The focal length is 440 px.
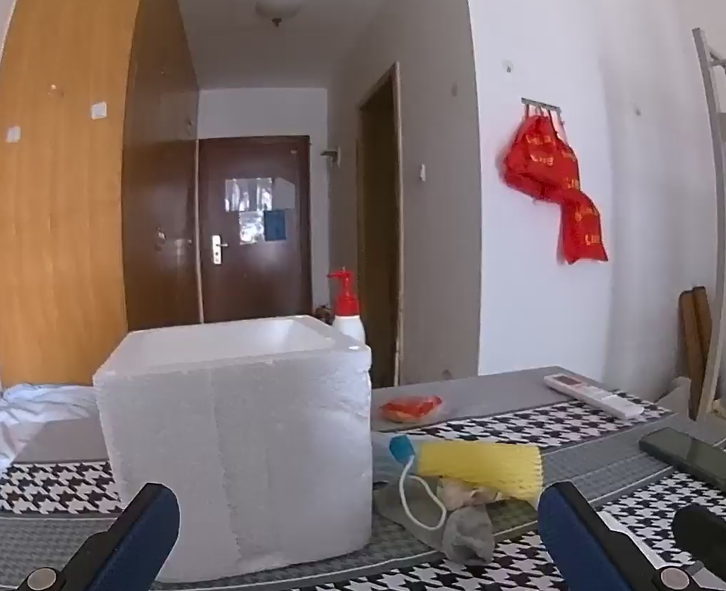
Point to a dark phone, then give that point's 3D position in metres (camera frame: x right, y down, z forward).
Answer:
(700, 461), at (0.387, 0.170, 0.357)

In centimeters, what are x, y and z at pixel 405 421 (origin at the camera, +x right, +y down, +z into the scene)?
(5.6, 16.3, 54.7)

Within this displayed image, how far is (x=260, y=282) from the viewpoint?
3.921m

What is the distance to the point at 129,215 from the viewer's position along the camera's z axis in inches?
55.67

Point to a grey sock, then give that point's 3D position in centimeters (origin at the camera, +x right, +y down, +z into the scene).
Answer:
(467, 535), at (7.9, 17.5, 28.1)

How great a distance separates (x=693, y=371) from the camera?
6.190 feet

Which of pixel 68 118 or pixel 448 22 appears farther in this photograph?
pixel 448 22

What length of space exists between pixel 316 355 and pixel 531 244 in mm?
1535

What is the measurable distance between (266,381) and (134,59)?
1.628 meters

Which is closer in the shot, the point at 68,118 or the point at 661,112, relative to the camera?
the point at 68,118

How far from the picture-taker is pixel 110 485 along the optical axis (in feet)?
1.232

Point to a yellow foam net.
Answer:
(477, 468)

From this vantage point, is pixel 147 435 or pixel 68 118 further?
pixel 68 118

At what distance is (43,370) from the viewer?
1.263 m

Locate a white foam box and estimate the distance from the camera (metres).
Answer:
(241, 447), 0.250 metres

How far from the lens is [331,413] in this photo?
0.893 feet

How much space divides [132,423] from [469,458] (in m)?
0.262

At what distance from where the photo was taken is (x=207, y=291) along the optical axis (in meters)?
3.792

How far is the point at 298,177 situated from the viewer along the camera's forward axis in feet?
12.879

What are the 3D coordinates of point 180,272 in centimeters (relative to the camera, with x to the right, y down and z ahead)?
(-119.2, -17.7, 268.4)

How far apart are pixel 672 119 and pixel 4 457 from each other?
10.475 ft
